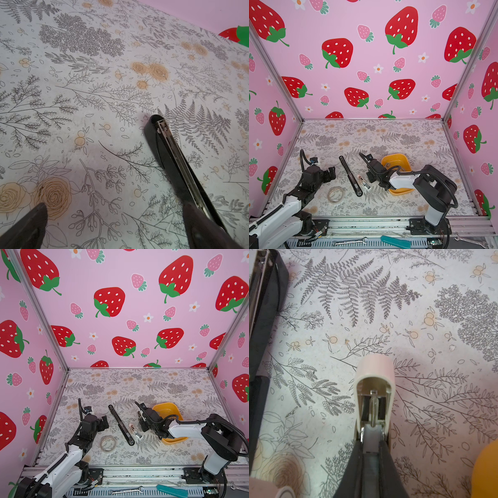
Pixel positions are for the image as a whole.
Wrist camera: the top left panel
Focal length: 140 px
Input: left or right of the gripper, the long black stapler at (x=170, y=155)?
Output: Going by the photo, right.
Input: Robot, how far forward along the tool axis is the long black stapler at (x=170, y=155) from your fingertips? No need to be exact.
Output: 0.08 m more.
